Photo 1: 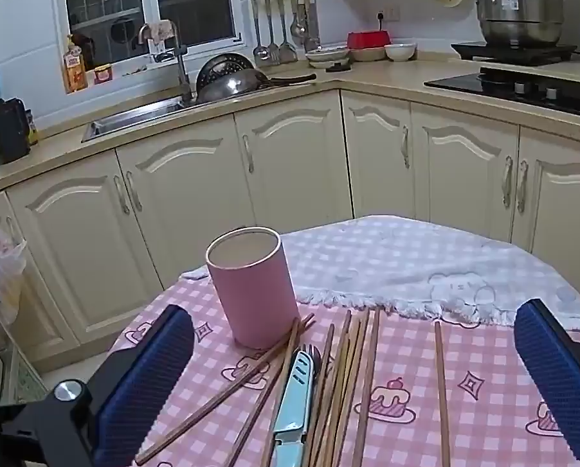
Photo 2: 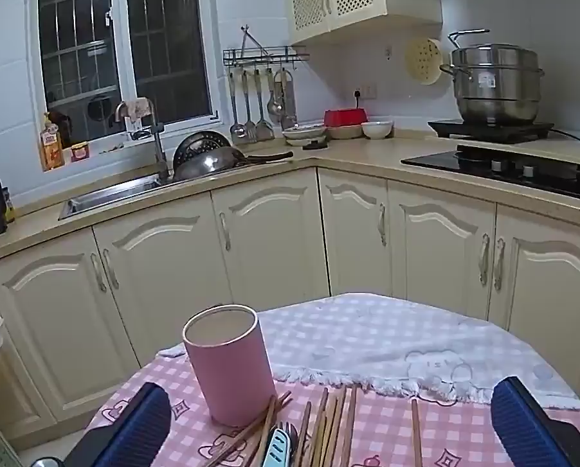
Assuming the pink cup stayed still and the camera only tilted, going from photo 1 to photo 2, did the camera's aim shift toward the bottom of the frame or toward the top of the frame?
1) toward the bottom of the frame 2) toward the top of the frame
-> 2)
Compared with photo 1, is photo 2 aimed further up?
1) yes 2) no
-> 1)
